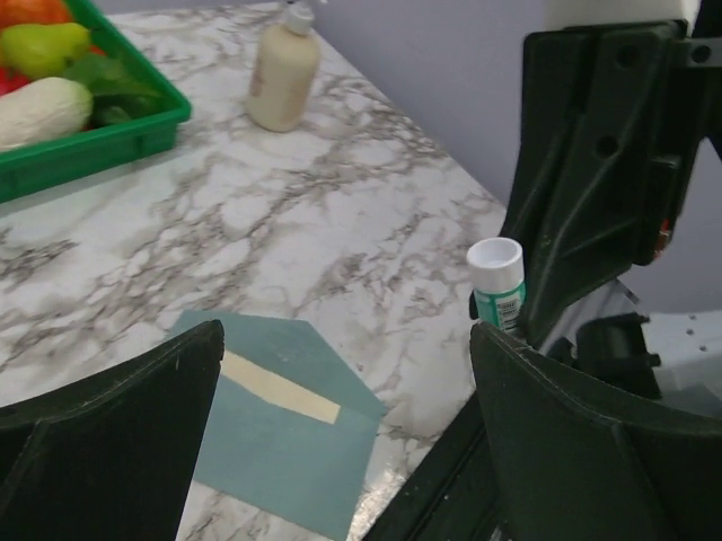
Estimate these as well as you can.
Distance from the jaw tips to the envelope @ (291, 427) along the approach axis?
0.071 metres
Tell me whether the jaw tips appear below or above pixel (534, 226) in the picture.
below
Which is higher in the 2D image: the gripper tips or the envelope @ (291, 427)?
the gripper tips
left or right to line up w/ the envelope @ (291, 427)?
left
